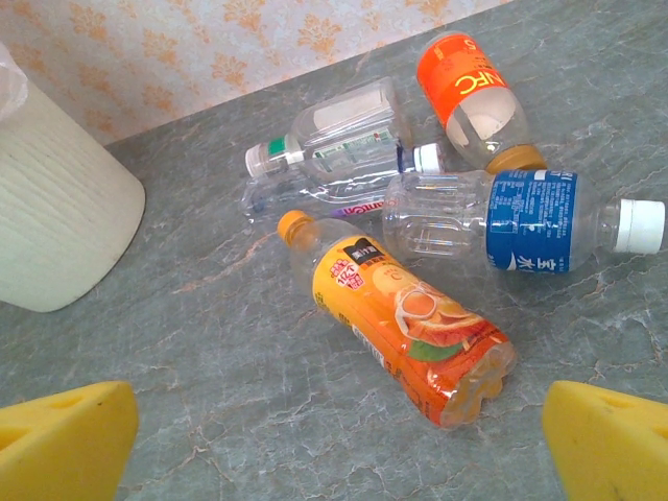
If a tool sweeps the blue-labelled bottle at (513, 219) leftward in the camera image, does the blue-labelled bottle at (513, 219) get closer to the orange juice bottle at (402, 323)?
yes

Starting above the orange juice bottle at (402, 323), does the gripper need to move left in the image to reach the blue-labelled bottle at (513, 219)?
no

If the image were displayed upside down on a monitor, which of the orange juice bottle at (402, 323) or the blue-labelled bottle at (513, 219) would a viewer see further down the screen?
the blue-labelled bottle

